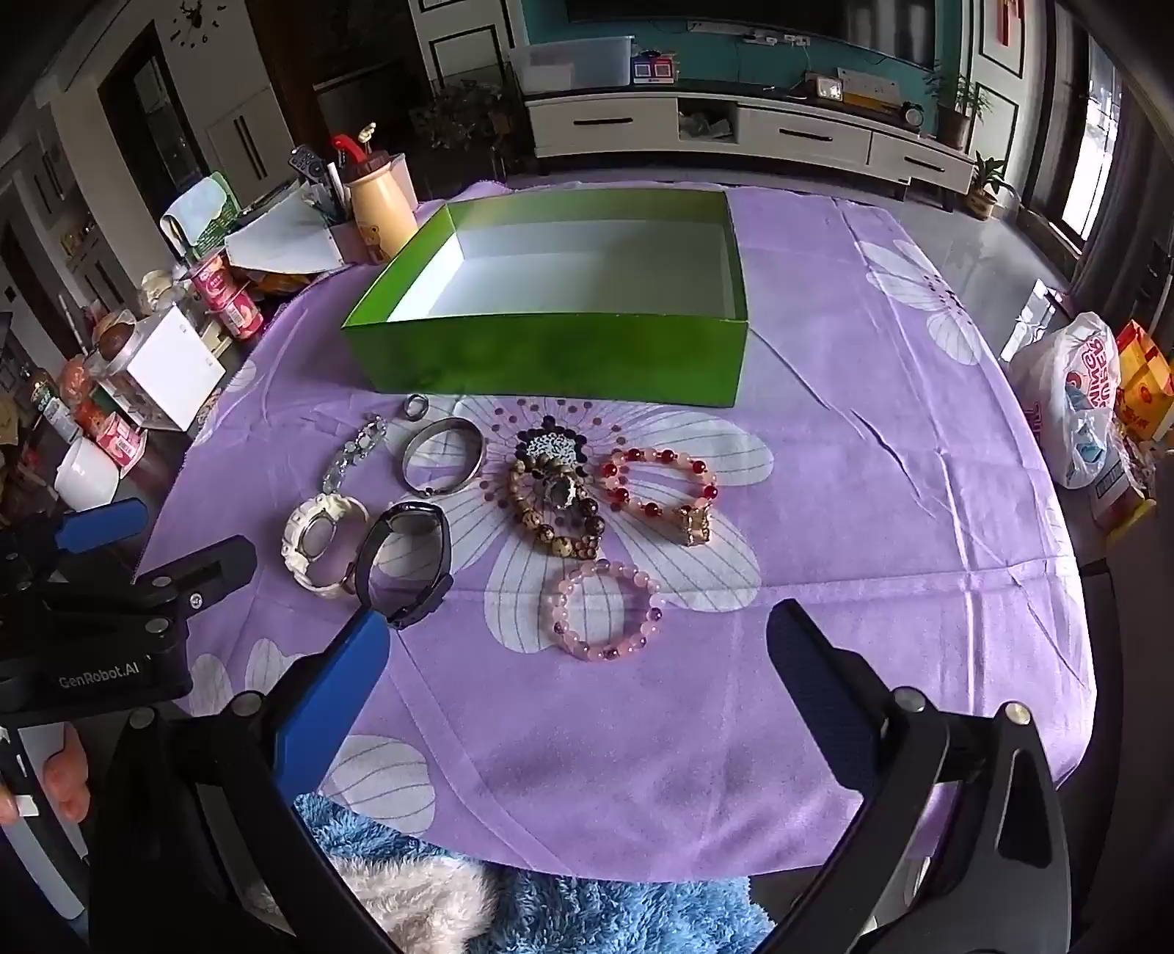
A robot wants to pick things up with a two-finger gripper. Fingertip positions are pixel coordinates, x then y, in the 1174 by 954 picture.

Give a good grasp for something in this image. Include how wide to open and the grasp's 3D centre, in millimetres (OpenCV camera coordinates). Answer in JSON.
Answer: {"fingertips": [[648, 557], [738, 492]], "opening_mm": 67, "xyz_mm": [64, 26, 244]}

